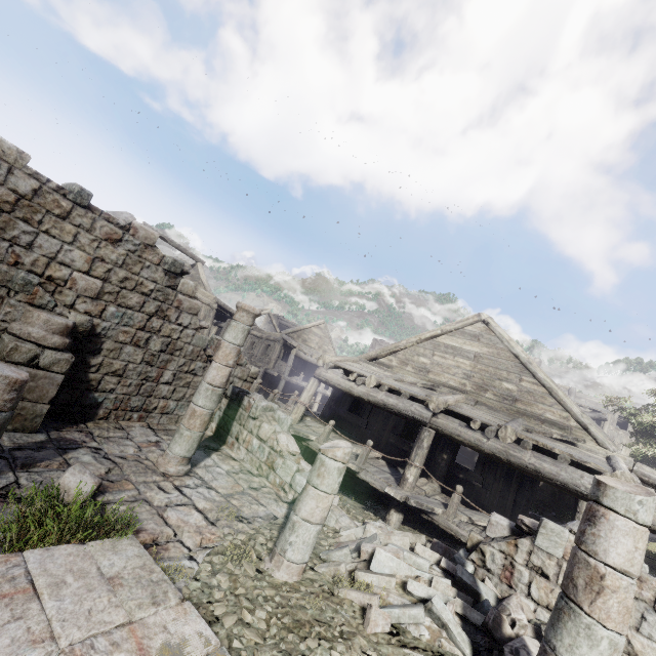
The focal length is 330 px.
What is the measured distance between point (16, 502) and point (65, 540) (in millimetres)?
1282

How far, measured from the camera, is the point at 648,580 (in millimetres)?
4848

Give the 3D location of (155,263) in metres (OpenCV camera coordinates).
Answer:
(-4.30, -1.59, 8.16)

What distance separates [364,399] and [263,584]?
21.5 ft

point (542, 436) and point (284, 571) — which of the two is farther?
point (542, 436)

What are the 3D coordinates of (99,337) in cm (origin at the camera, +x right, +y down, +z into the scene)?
(-527, 23, 758)

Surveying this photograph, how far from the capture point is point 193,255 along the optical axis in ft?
84.4

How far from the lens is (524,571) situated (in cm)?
555

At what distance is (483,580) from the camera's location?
5773 millimetres

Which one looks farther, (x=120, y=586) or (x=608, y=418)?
(x=608, y=418)

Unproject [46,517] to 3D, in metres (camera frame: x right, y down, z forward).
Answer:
(-3.30, 2.22, 3.84)

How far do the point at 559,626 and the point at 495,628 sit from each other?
5.94 feet

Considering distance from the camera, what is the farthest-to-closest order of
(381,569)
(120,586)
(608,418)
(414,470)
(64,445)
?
1. (608,418)
2. (414,470)
3. (64,445)
4. (381,569)
5. (120,586)

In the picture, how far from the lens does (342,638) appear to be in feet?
13.4

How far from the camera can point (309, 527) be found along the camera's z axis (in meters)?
5.07

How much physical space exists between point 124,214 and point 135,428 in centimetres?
528

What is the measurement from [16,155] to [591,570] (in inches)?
405

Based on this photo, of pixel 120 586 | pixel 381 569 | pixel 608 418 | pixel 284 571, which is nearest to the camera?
pixel 120 586

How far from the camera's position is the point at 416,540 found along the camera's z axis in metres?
6.89

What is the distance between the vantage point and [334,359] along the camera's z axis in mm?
12477

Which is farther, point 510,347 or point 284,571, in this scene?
point 510,347

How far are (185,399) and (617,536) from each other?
9741 mm

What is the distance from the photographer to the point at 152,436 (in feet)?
27.6
